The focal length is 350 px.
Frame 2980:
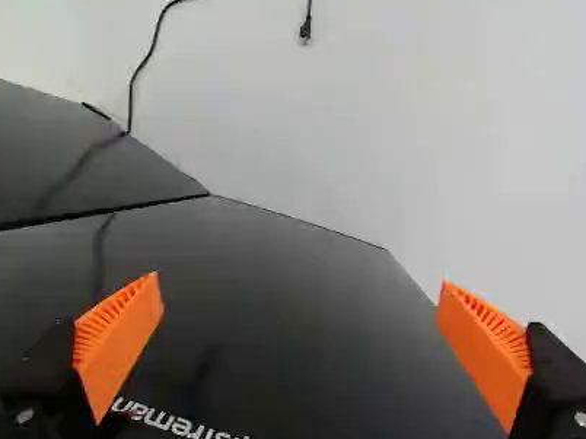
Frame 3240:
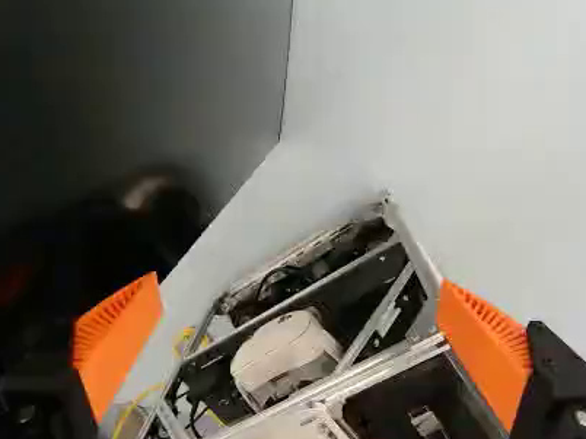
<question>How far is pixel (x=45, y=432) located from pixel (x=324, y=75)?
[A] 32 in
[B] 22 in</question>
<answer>[A] 32 in</answer>
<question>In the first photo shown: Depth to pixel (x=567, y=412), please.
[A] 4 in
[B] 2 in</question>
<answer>[A] 4 in</answer>
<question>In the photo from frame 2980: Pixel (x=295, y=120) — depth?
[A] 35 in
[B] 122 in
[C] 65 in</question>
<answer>[A] 35 in</answer>
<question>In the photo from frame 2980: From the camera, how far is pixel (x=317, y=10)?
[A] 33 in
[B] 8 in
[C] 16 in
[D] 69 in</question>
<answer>[A] 33 in</answer>
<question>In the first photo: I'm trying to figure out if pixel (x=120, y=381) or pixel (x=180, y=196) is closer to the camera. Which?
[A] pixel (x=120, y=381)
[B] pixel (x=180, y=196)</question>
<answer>[A] pixel (x=120, y=381)</answer>
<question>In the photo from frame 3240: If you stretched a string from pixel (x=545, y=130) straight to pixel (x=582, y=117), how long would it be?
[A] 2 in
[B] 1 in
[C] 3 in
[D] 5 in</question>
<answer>[C] 3 in</answer>
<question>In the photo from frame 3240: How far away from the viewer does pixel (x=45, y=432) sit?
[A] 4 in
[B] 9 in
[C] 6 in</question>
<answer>[A] 4 in</answer>
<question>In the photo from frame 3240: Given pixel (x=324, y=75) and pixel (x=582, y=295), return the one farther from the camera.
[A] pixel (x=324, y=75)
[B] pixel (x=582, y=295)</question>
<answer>[B] pixel (x=582, y=295)</answer>
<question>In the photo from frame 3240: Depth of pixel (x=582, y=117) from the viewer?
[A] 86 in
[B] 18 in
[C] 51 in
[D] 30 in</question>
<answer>[D] 30 in</answer>
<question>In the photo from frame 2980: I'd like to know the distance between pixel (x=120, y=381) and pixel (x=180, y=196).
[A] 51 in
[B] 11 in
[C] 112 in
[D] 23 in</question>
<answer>[D] 23 in</answer>
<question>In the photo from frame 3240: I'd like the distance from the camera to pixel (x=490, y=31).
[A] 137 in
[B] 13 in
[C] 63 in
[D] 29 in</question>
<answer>[D] 29 in</answer>
